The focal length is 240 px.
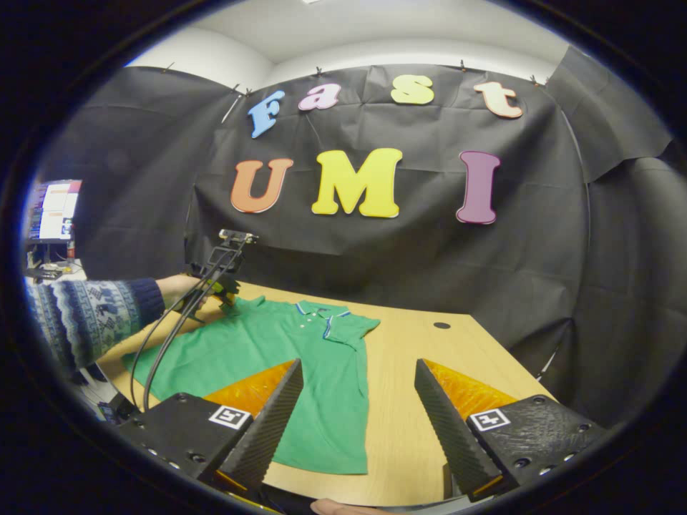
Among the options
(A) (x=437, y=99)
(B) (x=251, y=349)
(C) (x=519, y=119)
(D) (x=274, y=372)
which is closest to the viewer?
(D) (x=274, y=372)

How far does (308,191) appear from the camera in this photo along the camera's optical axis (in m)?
0.897

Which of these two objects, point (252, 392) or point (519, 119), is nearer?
point (252, 392)

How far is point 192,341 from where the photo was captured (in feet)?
1.230

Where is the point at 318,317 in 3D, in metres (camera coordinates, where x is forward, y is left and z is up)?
(0.620, 0.073, -0.192)

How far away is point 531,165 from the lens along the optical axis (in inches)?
22.39

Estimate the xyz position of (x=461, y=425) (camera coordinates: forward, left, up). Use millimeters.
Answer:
(57, -45, -76)

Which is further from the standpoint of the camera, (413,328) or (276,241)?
(276,241)

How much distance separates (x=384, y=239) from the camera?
2.657 ft

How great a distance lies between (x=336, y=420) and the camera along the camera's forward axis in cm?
23.9

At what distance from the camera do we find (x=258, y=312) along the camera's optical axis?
1.960 ft

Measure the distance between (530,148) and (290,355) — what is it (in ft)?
3.620

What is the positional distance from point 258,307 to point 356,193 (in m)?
0.575

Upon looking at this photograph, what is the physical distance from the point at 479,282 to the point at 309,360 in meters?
0.651

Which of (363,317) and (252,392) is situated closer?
(252,392)

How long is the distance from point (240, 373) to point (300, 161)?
3.004ft

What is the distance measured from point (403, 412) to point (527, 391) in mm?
251

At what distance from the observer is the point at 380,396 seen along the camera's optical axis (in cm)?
29.9

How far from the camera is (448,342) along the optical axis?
19.29 inches

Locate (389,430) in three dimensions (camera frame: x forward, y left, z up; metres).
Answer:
(0.218, -0.056, -0.266)

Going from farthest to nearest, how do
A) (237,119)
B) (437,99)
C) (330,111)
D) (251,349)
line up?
(237,119), (330,111), (437,99), (251,349)

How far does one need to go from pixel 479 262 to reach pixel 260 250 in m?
0.877

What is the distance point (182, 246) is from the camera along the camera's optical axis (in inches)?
38.17
